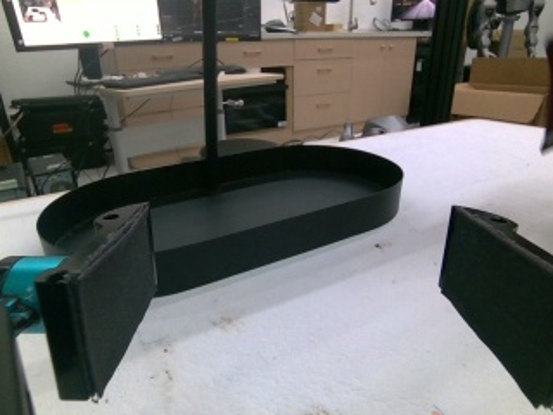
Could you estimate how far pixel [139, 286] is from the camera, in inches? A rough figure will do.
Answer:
4 in.
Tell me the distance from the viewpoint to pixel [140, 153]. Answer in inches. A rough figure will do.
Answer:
76 in.
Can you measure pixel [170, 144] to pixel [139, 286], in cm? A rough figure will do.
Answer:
204 cm.
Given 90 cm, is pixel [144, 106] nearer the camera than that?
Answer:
No.
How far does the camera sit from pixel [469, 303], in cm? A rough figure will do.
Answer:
9 cm.
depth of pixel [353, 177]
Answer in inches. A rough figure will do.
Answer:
16 in.
